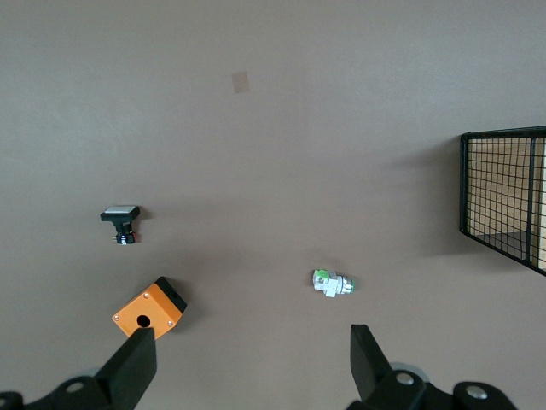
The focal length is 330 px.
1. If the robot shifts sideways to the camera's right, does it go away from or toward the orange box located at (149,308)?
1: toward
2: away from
2
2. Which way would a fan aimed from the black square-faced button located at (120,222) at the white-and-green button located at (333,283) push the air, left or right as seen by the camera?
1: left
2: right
2
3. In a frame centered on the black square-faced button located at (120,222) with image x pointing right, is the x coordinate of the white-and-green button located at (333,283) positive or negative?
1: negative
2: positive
2
